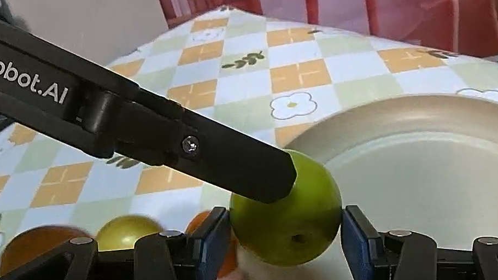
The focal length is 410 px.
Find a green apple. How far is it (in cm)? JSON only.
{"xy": [287, 232], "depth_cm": 13.5}
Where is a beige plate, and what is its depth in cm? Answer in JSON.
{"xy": [455, 170], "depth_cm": 23.2}
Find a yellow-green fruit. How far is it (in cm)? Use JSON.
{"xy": [123, 232], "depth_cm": 18.1}
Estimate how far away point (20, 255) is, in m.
0.164
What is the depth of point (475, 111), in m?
0.249
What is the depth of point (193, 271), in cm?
9.7
